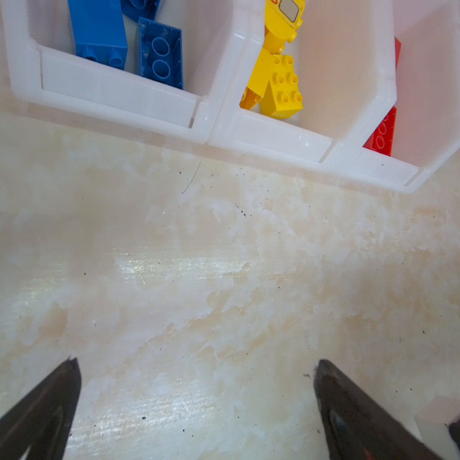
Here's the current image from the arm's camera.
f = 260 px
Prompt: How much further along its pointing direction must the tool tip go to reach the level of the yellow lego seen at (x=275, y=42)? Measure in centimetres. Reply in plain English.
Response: In the gripper's forward direction, the gap from the tips to the yellow lego seen at (x=275, y=42) measures 20.3 centimetres.

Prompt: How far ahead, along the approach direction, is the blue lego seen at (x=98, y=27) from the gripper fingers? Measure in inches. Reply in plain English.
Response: The gripper's remaining advance to be level with the blue lego seen at (x=98, y=27) is 5.3 inches.

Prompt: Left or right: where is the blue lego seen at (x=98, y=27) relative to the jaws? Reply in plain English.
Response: In the photo, the blue lego seen at (x=98, y=27) is found to the left of the gripper.

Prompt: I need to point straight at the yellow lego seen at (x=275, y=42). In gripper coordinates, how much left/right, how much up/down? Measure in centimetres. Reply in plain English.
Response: In gripper coordinates, pointing the fingers straight at the yellow lego seen at (x=275, y=42) calls for a shift of 7.1 centimetres to the right and 12.0 centimetres up.

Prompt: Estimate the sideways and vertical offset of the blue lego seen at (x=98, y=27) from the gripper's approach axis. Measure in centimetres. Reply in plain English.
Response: The sideways and vertical offset from the gripper's axis to the blue lego seen at (x=98, y=27) is 5.9 centimetres to the left and 11.8 centimetres up.

